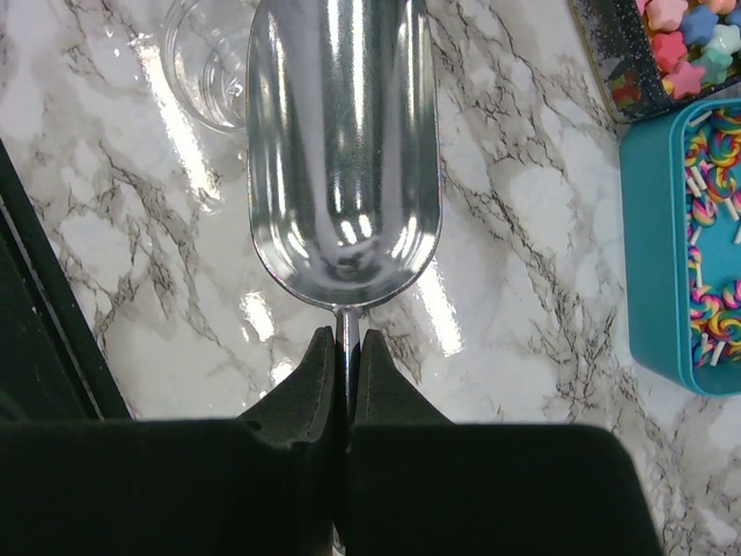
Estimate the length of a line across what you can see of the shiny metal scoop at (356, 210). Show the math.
Real span ≈ 5.5 cm
Opposite edges: (251, 212), (440, 209)
Apparent span = √((440 − 251)² + (212 − 209)²) = 189 px
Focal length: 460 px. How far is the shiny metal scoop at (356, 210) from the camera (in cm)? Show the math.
Distance from the camera = focal length × real span ÷ apparent span = 460 × 5.5 ÷ 189 = 13.4 cm
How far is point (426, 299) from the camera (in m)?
0.328
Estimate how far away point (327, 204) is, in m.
0.123
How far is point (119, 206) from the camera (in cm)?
31.1
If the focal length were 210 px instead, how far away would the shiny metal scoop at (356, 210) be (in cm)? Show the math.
Distance from the camera = focal length × real span ÷ apparent span = 210 × 5.5 ÷ 189 = 6.1 cm
